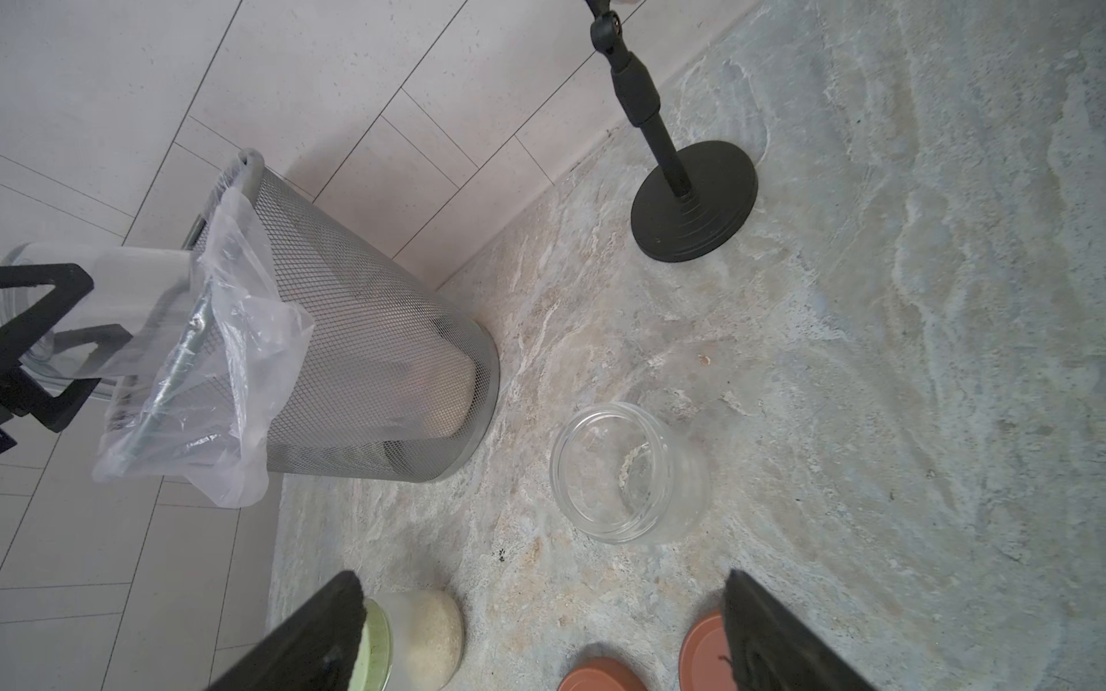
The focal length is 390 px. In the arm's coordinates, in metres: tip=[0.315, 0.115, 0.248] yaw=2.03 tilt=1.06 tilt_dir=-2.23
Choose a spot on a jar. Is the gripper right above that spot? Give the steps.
Jar: pixel (628, 473)
Spot straight below the gripper: (754, 573)
Offset right in the picture ≈ -0.083 m
Offset up in the picture ≈ 0.070 m
Picture right, in the arm's axes = (cos(yaw), sin(yaw)) = (cos(2.03), sin(2.03)) = (-0.443, 0.896)
Picture up, in the arm's axes = (-sin(yaw), cos(yaw)) = (-0.896, -0.443)
Move = offset right * picture right + offset up * picture up = -0.083 * (-0.443, 0.896) + 0.070 * (-0.896, -0.443) = (-0.026, -0.105) m
Target = tip + move = (0.315, 0.115) + (-0.026, -0.105) = (0.289, 0.010) m
Length of the move = sqrt((-0.026)^2 + (-0.105)^2) = 0.108 m
Lined up (within 0.02 m)? 0.108 >= 0.02, so no
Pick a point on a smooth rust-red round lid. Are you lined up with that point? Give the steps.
Smooth rust-red round lid: pixel (704, 653)
Spot straight below the gripper: (754, 573)
Offset right in the picture ≈ -0.037 m
Offset up in the picture ≈ -0.045 m
Picture right, in the arm's axes = (cos(yaw), sin(yaw)) = (cos(2.03), sin(2.03)) = (-0.443, 0.896)
Picture up, in the arm's axes = (-sin(yaw), cos(yaw)) = (-0.896, -0.443)
Move = offset right * picture right + offset up * picture up = -0.037 * (-0.443, 0.896) + (-0.045) * (-0.896, -0.443) = (0.057, -0.013) m
Target = tip + move = (0.315, 0.115) + (0.057, -0.013) = (0.372, 0.102) m
Length of the move = sqrt(0.057^2 + (-0.013)^2) = 0.058 m
Lined up (within 0.02 m)? 0.058 >= 0.02, so no
